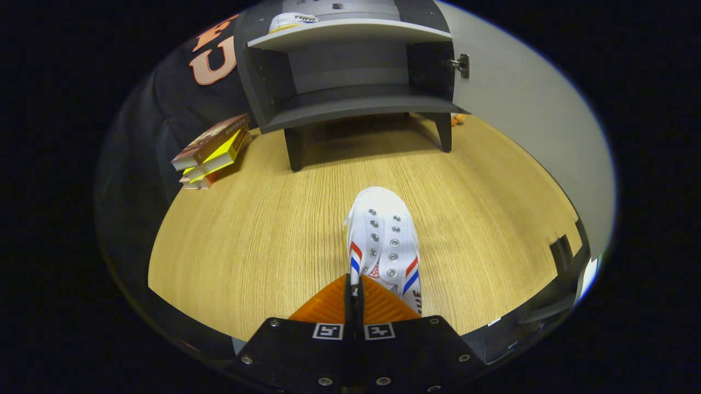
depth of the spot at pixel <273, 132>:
48.0 centimeters
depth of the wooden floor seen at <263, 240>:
23.9 centimeters
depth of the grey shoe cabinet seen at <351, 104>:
25.2 centimeters
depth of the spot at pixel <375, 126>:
43.1 centimeters
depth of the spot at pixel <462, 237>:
21.4 centimeters
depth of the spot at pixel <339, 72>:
35.4 centimeters
